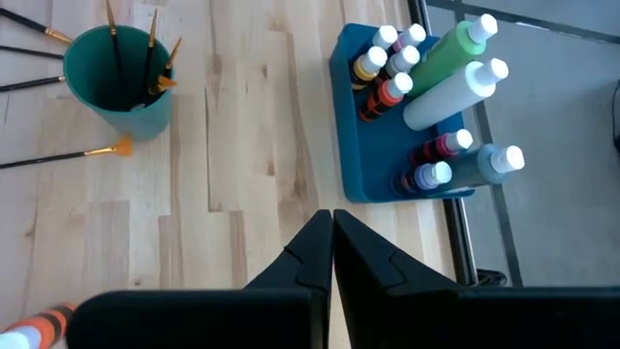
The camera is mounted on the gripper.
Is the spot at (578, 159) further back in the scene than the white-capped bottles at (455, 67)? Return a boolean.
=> True
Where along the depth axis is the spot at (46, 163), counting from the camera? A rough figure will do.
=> 0.34 meters.
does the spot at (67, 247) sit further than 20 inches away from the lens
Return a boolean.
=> False
